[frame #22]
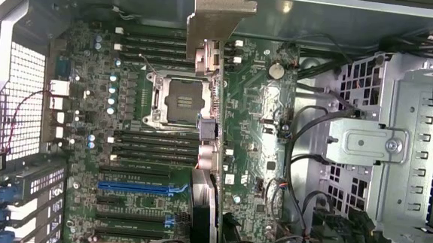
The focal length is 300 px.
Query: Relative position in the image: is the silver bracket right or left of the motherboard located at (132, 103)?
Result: Right
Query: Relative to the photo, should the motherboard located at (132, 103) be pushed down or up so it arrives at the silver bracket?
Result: Down
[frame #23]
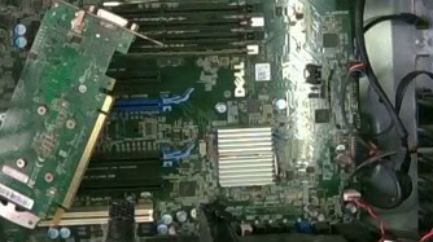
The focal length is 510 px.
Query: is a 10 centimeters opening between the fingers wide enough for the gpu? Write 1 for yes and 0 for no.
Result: 1
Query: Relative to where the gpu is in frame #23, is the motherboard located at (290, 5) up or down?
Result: Up
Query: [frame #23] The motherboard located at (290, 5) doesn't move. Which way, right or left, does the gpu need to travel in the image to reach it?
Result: Right
